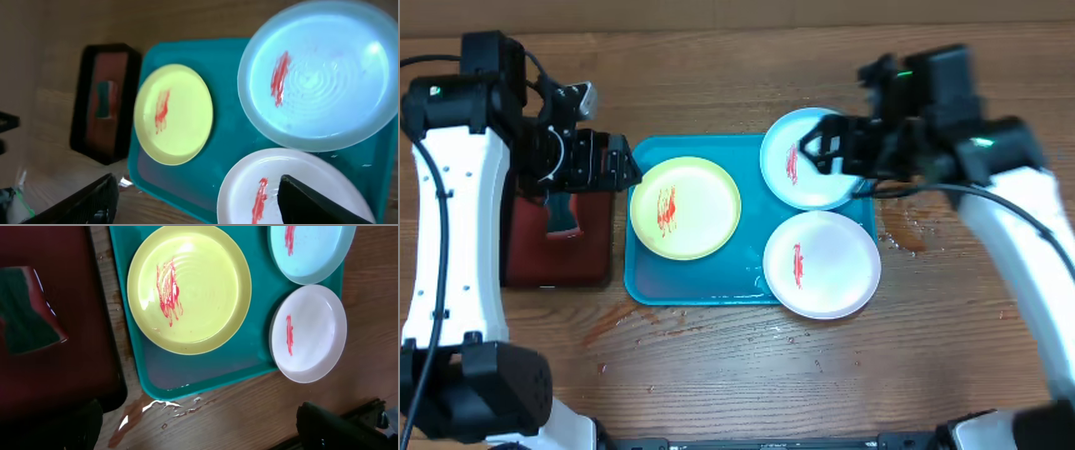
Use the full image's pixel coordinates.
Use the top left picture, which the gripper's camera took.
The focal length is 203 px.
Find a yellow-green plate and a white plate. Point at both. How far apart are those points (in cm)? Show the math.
Yellow-green plate: pixel (174, 114), depth ≈ 39.2 cm
White plate: pixel (273, 193), depth ≈ 28.0 cm
Gap across the image ≈ 18.5 cm
Depth gap = 39.2 - 28.0 = 11.2 cm
Total distance = sqrt(gap across the image^2 + depth gap^2) = sqrt(18.5^2 + 11.2^2) = 21.6 cm
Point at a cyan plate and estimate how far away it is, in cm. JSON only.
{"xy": [317, 74], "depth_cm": 26.3}
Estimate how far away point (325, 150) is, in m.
0.244
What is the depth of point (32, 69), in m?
0.756
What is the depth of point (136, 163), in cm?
44.0
